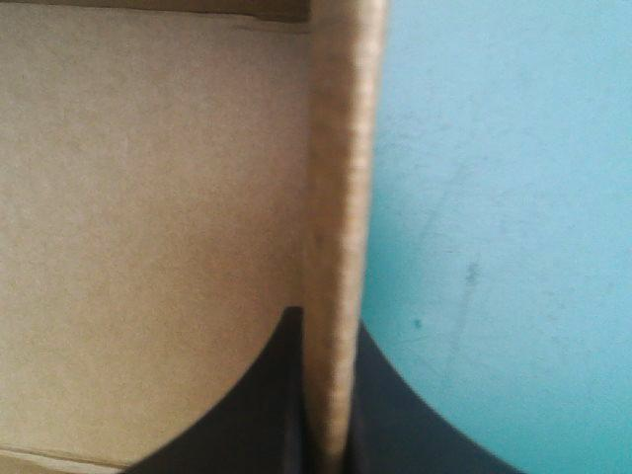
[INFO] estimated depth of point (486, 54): 0.241 m
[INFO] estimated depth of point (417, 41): 0.243 m
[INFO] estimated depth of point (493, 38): 0.239 m
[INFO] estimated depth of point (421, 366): 0.258 m
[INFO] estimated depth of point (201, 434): 0.069 m
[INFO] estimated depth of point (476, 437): 0.257 m
